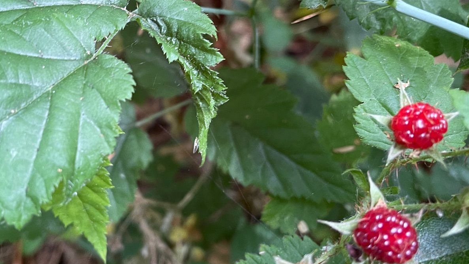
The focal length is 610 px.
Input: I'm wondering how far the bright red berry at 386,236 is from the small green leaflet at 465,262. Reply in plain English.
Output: They're about 34 millimetres apart.
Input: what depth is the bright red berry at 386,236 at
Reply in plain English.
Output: 131 millimetres or so.
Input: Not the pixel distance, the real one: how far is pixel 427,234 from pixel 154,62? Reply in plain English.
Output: ~98 millimetres
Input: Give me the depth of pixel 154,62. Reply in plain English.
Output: 207 millimetres.
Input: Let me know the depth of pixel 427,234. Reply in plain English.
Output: 153 millimetres or so.
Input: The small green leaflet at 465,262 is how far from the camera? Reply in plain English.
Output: That's 149 millimetres.
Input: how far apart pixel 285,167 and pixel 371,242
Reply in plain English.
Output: It comes to 71 millimetres.
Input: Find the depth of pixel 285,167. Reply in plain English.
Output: The camera is 203 millimetres from pixel 285,167.
